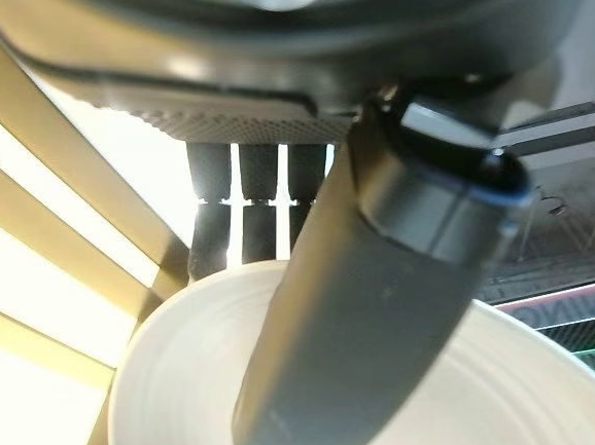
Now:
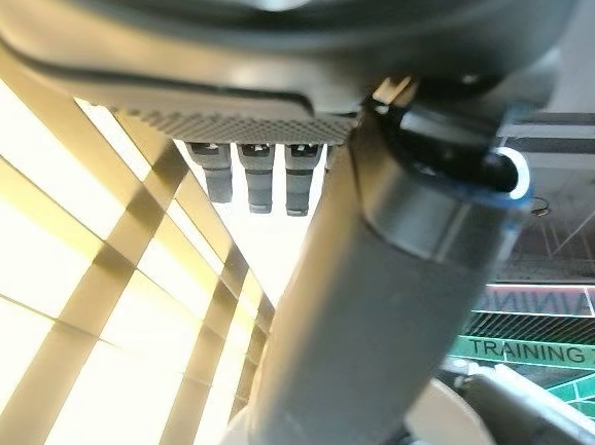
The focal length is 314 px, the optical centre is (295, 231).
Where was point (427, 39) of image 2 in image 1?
on the gripper
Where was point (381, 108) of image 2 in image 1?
on the gripper
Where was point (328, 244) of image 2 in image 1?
moved
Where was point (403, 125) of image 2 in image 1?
on the gripper
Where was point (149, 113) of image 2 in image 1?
on the gripper
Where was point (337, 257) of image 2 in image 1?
moved
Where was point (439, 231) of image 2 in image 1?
on the gripper
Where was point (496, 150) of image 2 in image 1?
on the gripper
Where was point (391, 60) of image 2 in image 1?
on the gripper
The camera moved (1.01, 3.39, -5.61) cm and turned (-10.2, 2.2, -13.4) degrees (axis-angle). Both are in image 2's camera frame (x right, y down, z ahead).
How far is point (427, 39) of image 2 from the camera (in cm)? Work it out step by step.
In image 1: it moves with the camera, so can't triangulate
Depth by eye ≈ 5.0 cm
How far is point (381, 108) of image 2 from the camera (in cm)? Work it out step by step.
In image 1: it moves with the camera, so can't triangulate
Depth by eye ≈ 6.2 cm
